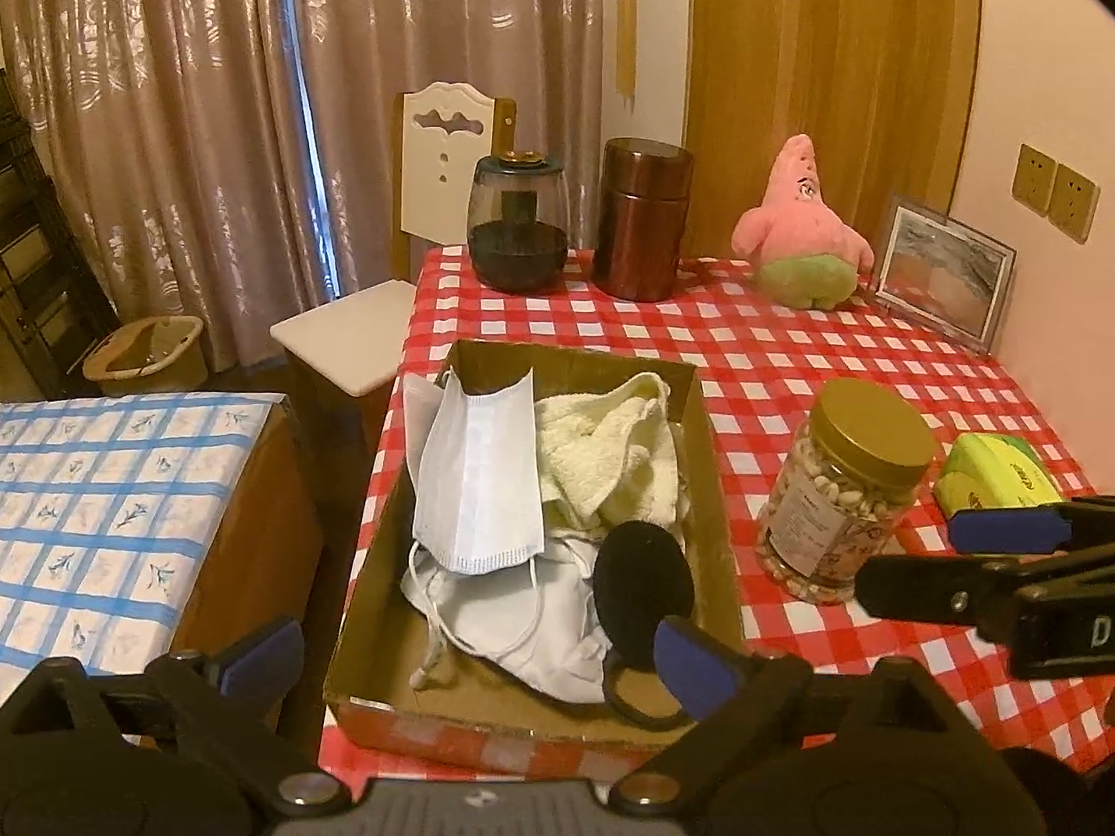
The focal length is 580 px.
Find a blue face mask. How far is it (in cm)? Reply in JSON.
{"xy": [480, 479], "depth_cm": 37.7}
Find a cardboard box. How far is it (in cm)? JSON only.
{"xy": [527, 736], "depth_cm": 25.2}
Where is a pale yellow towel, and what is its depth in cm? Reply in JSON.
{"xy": [605, 456], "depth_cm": 34.6}
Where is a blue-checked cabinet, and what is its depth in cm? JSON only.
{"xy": [68, 518], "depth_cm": 80.8}
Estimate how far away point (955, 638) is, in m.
0.322
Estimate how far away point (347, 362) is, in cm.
118.8
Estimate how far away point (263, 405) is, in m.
0.997
